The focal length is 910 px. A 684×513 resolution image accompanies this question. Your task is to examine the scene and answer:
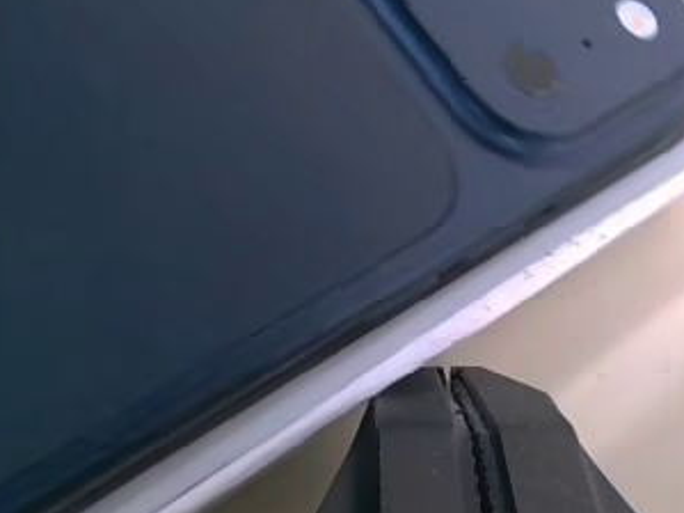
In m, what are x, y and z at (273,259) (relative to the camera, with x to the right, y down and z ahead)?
(-0.007, 0.000, 0.091)

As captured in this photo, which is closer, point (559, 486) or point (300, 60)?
point (559, 486)

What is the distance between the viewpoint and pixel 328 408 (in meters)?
0.093

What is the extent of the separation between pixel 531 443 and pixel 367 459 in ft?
0.046

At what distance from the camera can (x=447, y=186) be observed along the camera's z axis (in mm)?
102

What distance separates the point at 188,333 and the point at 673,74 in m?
0.077

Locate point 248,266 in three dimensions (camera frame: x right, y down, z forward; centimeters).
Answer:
(-0.9, 0.1, 9.0)

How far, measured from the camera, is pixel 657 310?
14.7 cm

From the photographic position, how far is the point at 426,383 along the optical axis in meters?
0.088

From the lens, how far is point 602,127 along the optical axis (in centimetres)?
11.3

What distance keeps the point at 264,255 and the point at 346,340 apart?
12 millimetres

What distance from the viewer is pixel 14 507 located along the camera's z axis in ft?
0.248

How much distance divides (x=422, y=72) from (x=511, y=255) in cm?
2.4

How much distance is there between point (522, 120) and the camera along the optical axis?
4.31 inches

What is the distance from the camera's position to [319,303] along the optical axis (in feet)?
0.300

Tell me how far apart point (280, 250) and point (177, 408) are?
19mm

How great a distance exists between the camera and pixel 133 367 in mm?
83

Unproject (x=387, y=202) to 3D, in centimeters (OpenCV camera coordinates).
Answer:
(0.5, -0.6, 9.9)

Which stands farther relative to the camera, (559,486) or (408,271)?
(408,271)

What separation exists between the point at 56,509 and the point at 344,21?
0.209 feet
